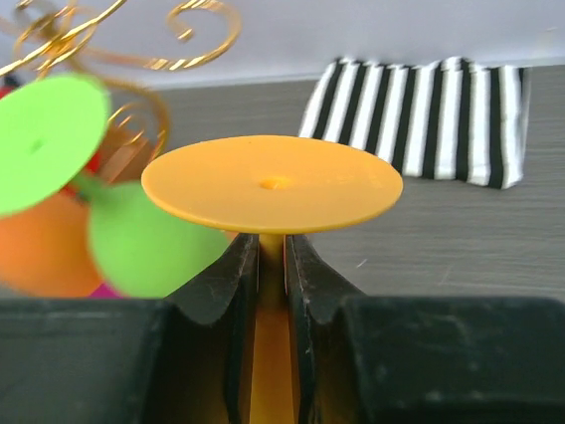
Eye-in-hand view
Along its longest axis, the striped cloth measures 290 mm.
